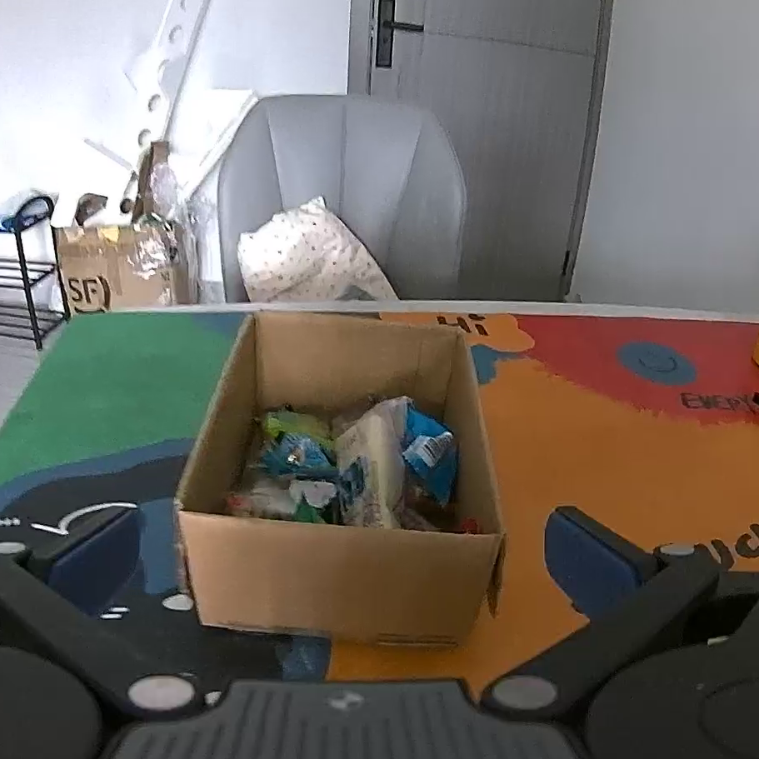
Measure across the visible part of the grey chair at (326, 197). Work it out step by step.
True span ≈ 45.4 cm
Endpoints: (217, 197), (467, 197)
Apparent span = 467 - 217 = 250 px
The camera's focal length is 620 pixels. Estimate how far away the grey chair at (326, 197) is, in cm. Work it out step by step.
Depth = focal length × true span / apparent span = 620 × 45.4 / 250 = 112.6 cm
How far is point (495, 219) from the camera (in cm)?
209.4
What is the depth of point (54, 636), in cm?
6.7
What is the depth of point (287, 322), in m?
0.43
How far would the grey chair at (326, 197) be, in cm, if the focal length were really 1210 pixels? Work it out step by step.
Depth = focal length × true span / apparent span = 1210 × 45.4 / 250 = 219.7 cm
